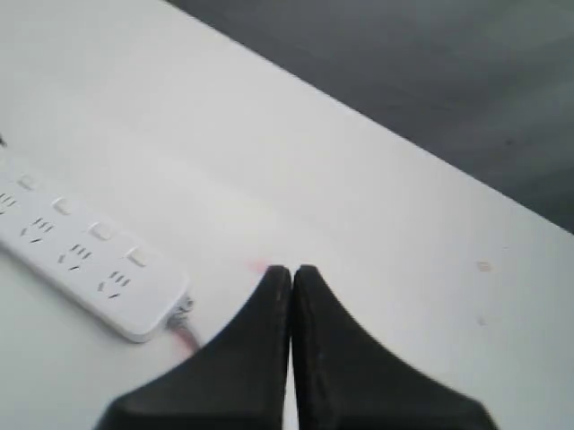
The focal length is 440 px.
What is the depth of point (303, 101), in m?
0.605
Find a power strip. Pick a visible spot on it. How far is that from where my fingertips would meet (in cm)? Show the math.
Where the fingertips would meet: at (291, 320), depth ≈ 12.0 cm
Power strip: at (82, 255), depth ≈ 38.0 cm
Forward = object depth - fingertip depth = 38.0 - 12.0 = 26.0 cm
Right of the fingertips ≈ -17.6 cm
Down from the fingertips ≈ 1.7 cm
Distance = sqrt(forward^2 + right^2 + down^2) = sqrt(26.0^2 + (-17.6)^2 + 1.7^2) = 31.4 cm
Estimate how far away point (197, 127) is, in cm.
53.2
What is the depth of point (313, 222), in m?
0.490
